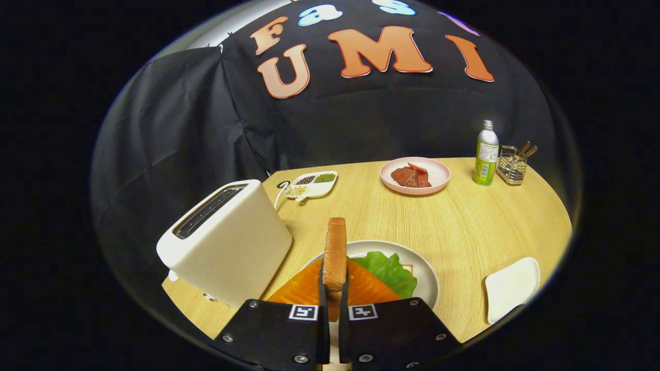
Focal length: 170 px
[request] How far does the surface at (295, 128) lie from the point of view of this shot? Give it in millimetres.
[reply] The depth of the surface at (295, 128) is 808 mm.
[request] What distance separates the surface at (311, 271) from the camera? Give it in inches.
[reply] The camera is separated from the surface at (311, 271) by 4.6 in.
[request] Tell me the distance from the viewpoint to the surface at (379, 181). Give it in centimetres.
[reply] From where the picture was taken, the surface at (379, 181) is about 49.6 cm away.
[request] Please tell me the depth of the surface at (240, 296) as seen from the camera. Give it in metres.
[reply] Seen from the camera, the surface at (240, 296) lies at a depth of 0.162 m.
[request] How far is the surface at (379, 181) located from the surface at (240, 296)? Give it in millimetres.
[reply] The 3D distance between the surface at (379, 181) and the surface at (240, 296) comes to 471 mm.
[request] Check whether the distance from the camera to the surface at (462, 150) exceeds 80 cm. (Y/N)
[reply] N
